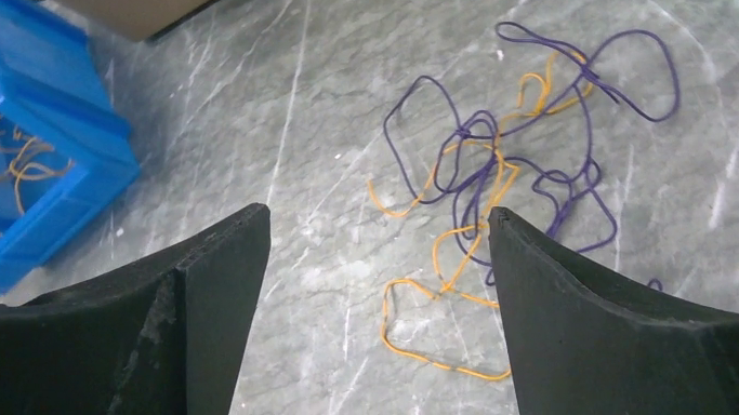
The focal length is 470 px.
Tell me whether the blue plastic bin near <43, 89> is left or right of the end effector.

Left.

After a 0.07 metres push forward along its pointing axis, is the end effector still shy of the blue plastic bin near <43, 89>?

Yes.

